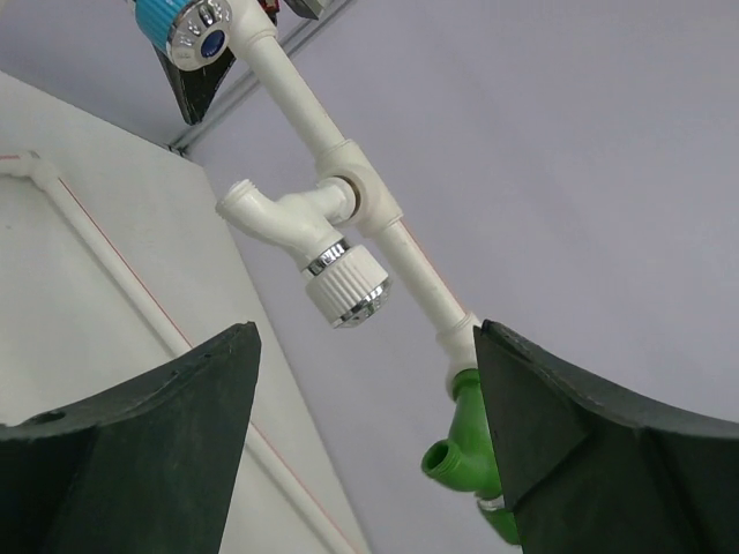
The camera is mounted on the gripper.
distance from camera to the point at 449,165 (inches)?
The camera is 29.8 inches from the point at 449,165.
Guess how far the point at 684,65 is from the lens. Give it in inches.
Approximately 24.9 inches.
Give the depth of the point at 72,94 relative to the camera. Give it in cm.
Roughly 81.4 centimetres.
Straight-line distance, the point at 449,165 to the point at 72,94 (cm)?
Straight line: 69.6 centimetres.
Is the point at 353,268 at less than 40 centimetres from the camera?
yes
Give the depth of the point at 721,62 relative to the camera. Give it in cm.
61.4 centimetres from the camera.
